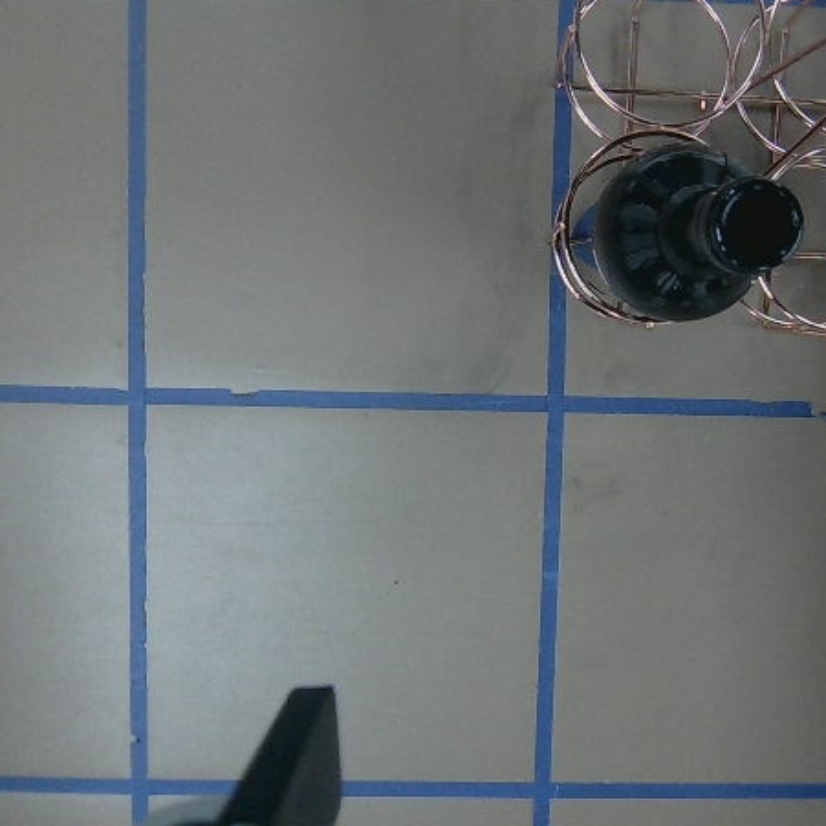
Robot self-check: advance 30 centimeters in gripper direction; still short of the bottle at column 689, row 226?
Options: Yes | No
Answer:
No
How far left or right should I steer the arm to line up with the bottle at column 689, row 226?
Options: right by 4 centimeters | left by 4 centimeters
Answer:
right by 4 centimeters
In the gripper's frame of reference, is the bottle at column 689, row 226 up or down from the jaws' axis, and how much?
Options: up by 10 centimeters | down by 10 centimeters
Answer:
up by 10 centimeters
